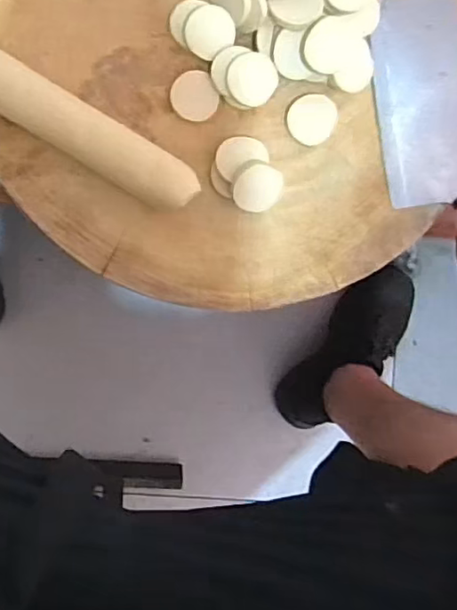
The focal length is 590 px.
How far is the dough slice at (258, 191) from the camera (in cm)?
49.2
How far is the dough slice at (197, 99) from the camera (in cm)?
50.0
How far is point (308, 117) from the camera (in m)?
0.502
